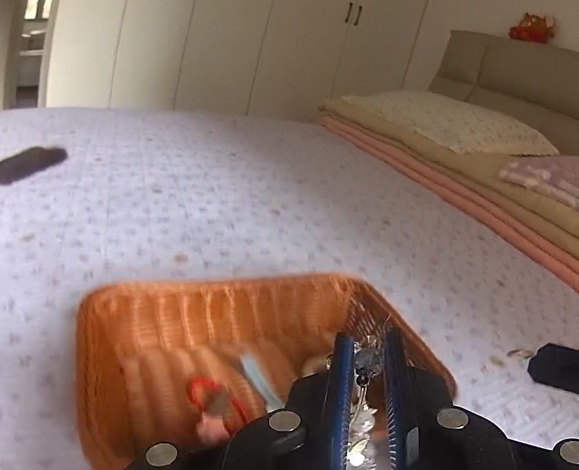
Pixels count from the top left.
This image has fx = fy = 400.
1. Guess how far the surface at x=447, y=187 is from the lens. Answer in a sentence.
The surface at x=447, y=187 has a depth from the camera of 99.2cm.
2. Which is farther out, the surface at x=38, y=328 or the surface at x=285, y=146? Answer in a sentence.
Of the surface at x=38, y=328 and the surface at x=285, y=146, the more distant from the viewpoint is the surface at x=285, y=146.
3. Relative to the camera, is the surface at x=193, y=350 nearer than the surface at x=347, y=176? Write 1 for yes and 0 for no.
1
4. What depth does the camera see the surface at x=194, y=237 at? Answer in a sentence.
From the viewpoint of this photo, the surface at x=194, y=237 is 56.3cm away.
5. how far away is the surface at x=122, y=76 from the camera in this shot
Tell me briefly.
From the lens, the surface at x=122, y=76 is about 178.3cm away.
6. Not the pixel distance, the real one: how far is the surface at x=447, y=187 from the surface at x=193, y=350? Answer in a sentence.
As the crow flies, the surface at x=447, y=187 to the surface at x=193, y=350 is 84.8cm.
